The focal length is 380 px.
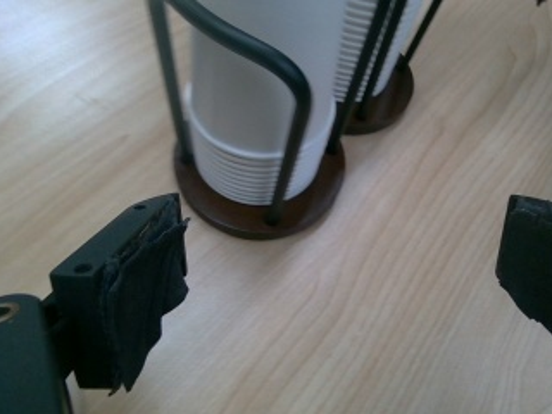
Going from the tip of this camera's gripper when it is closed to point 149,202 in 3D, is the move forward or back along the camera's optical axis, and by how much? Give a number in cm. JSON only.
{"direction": "back", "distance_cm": 2.1}

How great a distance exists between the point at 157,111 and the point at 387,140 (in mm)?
162

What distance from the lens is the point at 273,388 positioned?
0.18 metres

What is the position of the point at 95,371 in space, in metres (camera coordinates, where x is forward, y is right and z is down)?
(0.069, -0.032, 0.029)

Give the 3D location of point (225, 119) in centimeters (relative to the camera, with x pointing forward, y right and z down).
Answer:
(16.6, -2.2, -3.8)

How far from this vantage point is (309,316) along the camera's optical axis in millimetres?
203

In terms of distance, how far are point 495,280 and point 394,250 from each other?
0.07m

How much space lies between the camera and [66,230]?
8.56 inches

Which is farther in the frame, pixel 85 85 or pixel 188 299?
pixel 85 85

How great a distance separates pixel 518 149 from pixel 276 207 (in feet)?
0.67

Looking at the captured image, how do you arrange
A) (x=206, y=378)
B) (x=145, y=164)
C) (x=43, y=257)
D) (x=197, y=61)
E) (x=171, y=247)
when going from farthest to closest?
(x=145, y=164) → (x=43, y=257) → (x=206, y=378) → (x=197, y=61) → (x=171, y=247)

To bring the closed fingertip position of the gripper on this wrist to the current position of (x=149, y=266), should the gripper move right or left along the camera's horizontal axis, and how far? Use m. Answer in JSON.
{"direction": "left", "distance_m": 0.044}

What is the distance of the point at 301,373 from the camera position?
189 millimetres

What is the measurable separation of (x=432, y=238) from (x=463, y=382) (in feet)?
0.27

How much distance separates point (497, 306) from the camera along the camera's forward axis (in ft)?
0.70

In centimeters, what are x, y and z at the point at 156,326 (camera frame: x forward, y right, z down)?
(8.2, -2.6, 2.6)

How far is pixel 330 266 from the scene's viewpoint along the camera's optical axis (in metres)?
0.22

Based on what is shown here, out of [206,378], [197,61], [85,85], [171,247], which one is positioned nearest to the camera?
[171,247]

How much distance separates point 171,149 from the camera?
249mm

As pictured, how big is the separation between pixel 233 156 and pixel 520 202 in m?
0.13

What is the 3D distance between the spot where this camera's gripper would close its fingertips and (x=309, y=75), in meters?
0.07

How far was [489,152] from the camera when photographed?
0.879 feet

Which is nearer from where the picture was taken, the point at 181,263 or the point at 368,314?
the point at 181,263

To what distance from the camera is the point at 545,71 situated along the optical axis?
319 millimetres

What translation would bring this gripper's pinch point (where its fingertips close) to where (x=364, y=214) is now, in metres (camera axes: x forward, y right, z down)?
(0.125, 0.038, 0.003)

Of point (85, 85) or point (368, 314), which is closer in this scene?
point (368, 314)

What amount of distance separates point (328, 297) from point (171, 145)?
13.9 centimetres
